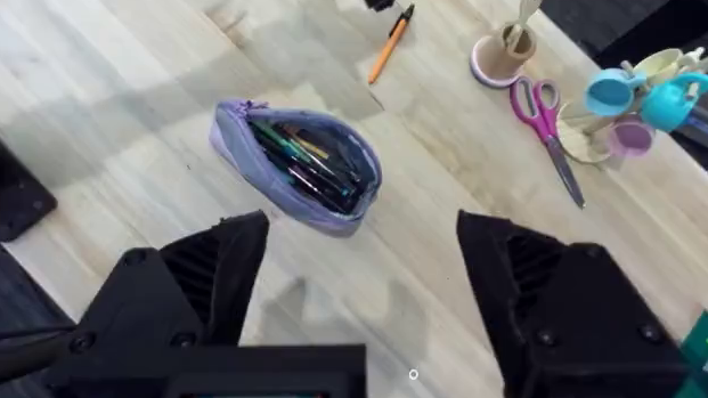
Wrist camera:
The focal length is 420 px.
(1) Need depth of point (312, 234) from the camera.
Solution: approximately 52.7 cm
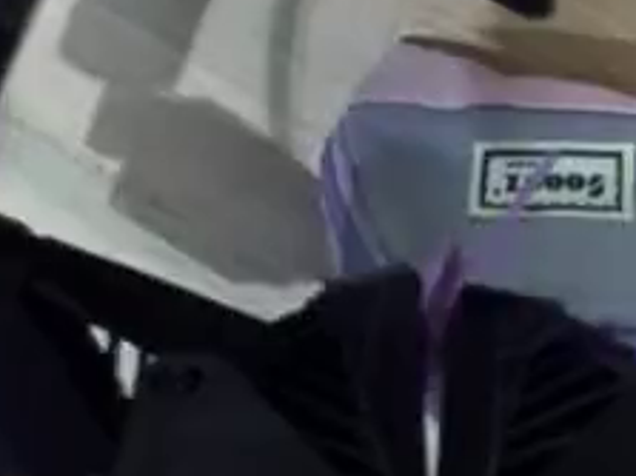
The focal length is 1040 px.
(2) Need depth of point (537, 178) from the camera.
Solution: approximately 24.6 cm
